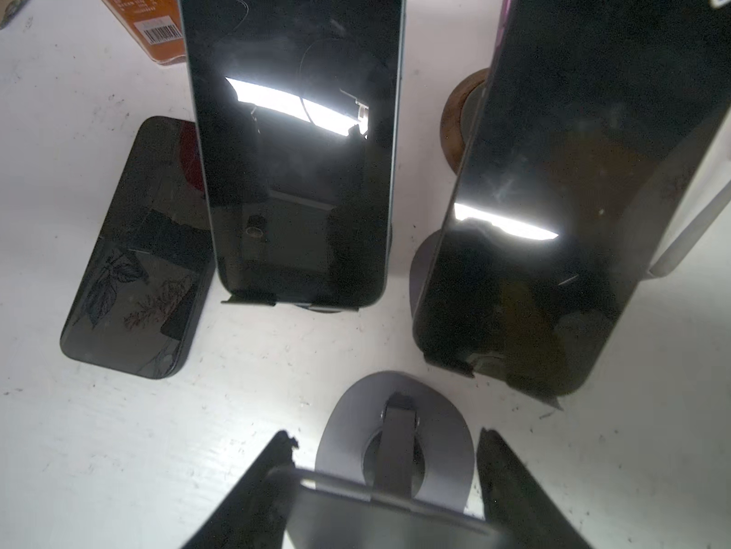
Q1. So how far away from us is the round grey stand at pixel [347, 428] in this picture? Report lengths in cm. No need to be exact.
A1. 17 centimeters

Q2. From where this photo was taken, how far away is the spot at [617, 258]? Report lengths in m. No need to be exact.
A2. 0.10 meters

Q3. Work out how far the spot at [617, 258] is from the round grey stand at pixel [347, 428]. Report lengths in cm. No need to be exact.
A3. 15 centimeters

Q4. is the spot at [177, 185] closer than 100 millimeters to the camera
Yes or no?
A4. no

